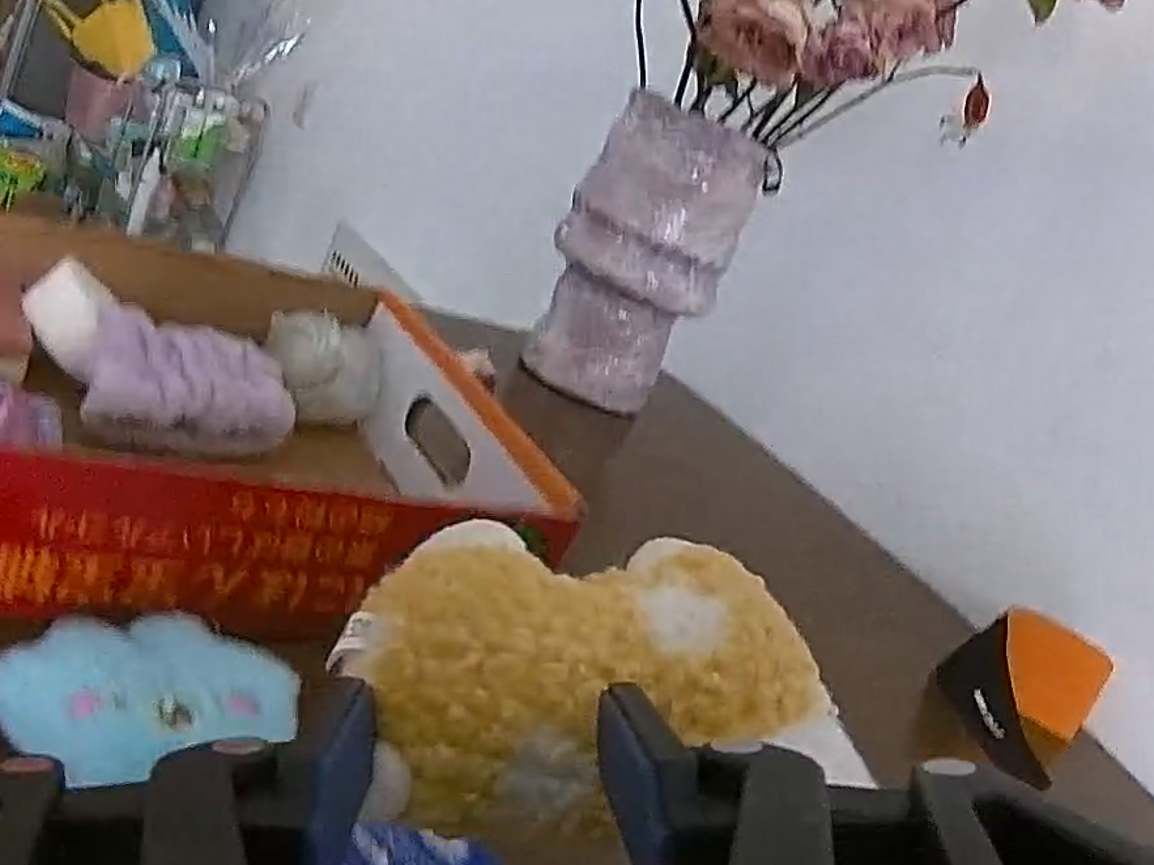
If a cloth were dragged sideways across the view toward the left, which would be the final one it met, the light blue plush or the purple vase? the light blue plush
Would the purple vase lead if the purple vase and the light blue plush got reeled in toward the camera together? no
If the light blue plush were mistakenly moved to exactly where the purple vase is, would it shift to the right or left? right
